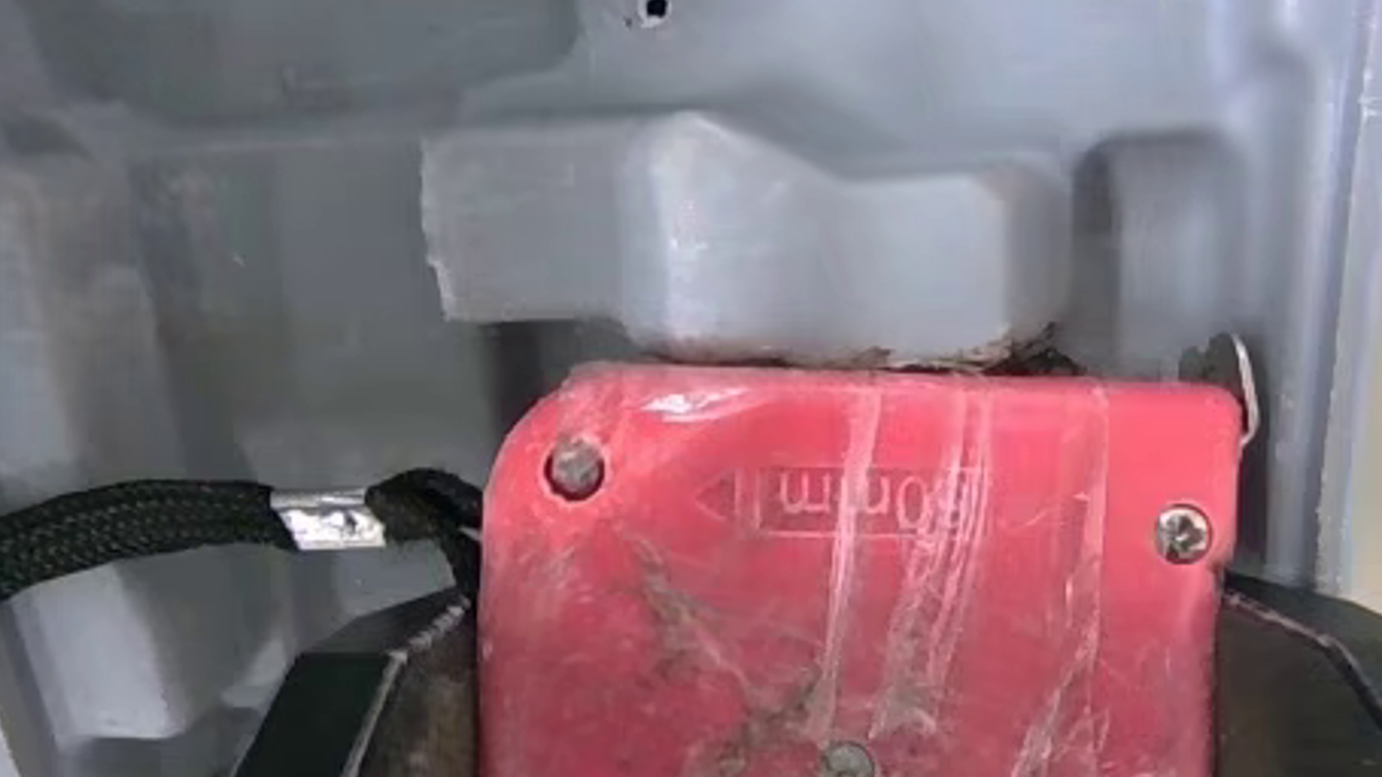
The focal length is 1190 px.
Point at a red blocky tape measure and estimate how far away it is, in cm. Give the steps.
Pixel: (851, 644)
Edges: (483, 732), (1209, 755)
Apparent span = √((1209 - 483)² + (755 - 732)²) = 726 px
Physical span ≈ 5.5 cm
Distance = focal length · physical span / apparent span = 1190 · 5.5 / 726 = 9.0 cm
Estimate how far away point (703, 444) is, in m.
0.087
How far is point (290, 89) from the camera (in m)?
0.099
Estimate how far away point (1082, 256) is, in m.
0.095
